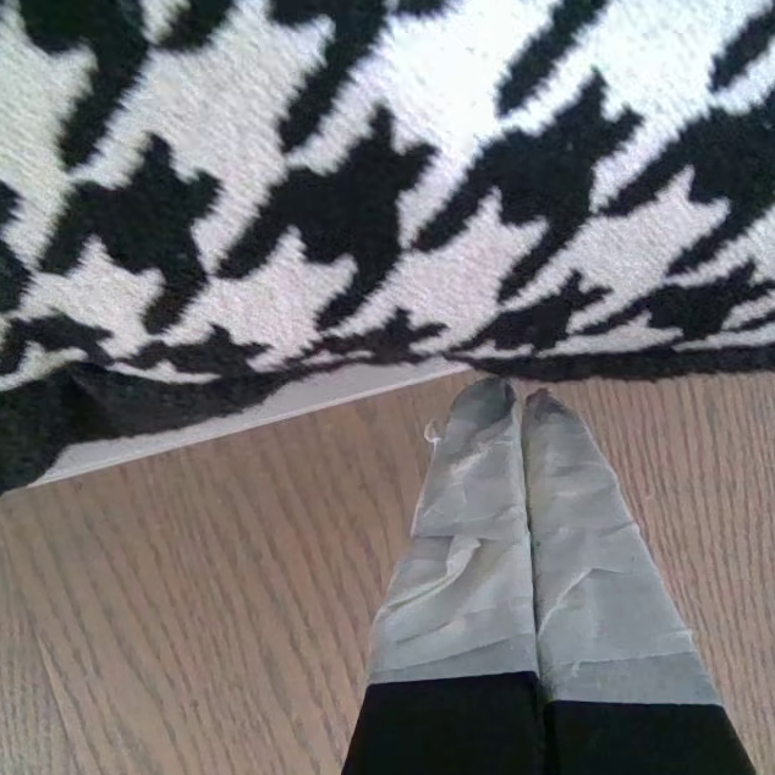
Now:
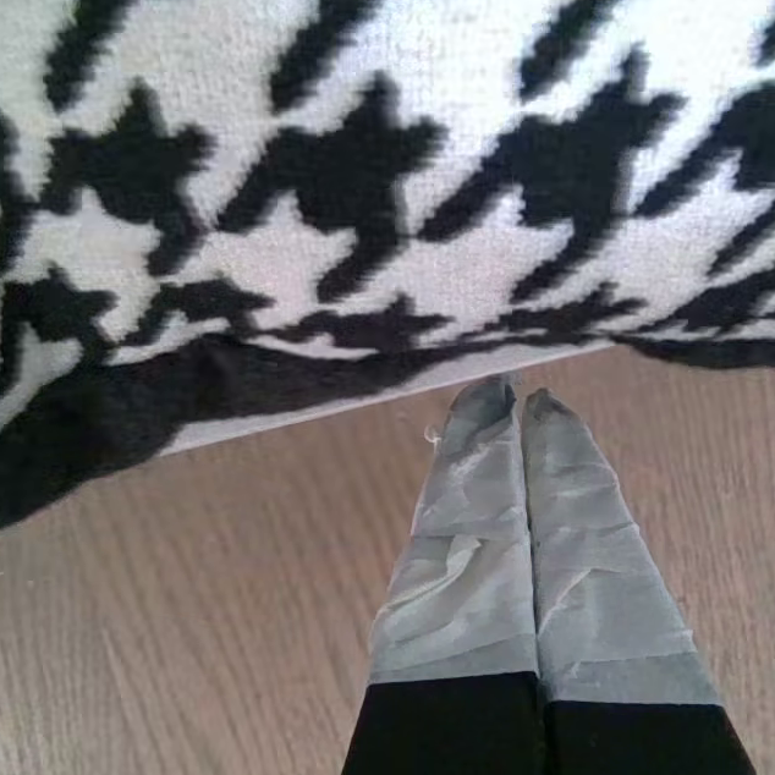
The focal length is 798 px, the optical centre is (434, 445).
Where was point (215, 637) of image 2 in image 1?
[152, 648]
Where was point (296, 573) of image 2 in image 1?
[229, 584]
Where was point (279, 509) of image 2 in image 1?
[210, 521]
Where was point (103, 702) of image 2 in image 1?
[42, 715]
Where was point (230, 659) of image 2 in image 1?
[167, 669]
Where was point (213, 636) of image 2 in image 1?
[149, 647]
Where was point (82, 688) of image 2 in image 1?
[21, 702]
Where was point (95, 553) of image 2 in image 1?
[31, 569]
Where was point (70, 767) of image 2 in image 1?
out of view
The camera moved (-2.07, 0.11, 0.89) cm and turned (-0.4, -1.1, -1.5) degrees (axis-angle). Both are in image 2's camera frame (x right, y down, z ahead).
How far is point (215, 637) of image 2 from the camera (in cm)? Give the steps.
Match in image 1: (152, 648)
Lens distortion: small
Without the rotation = (152, 648) rotated by (0.4, 1.1, 1.5) degrees = (164, 634)
Parallax in x = 164 − 215 = -51 px
Pixels from centre = 164 − 434 = -270 px
Depth = (focal length × move right − pixels from centre × move ahead) / parallax = (798 × (-2.07) − (-270) × 0.89) / (-51) = (-1651.86 − (-240.3)) / (-51) = -1411.56 / (-51) = 27.7 cm
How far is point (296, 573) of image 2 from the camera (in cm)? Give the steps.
Match in image 1: (229, 584)
Lens distortion: small
Without the rotation = (229, 584) rotated by (0.4, 1.1, 1.5) degrees = (242, 572)
Parallax in x = 242 − 296 = -54 px
Pixels from centre = 242 − 434 = -192 px
Depth = (focal length × move right − pixels from centre × move ahead) / parallax = (798 × (-2.07) − (-192) × 0.89) / (-54) = (-1651.86 − (-170.88)) / (-54) = -1480.98 / (-54) = 27.4 cm
